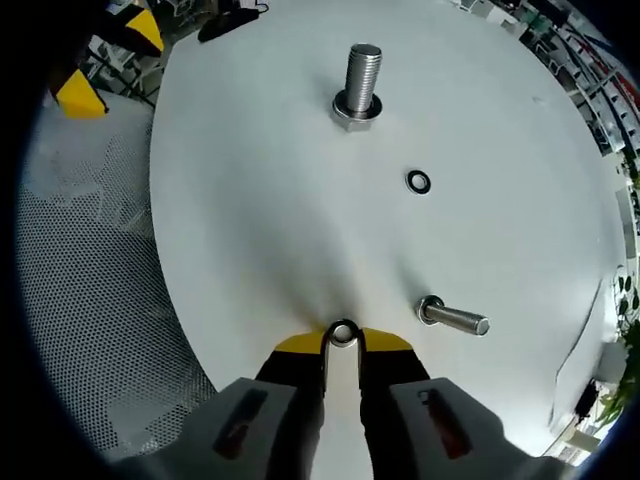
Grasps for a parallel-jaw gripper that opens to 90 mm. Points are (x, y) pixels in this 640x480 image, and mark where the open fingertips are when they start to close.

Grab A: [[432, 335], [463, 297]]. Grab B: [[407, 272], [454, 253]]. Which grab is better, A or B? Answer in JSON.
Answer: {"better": "A", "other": "misses"}

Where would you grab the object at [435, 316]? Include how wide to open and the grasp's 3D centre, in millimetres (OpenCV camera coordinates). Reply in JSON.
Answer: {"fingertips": [[432, 361], [462, 270]], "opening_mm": 53, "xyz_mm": [60, 43, 96]}

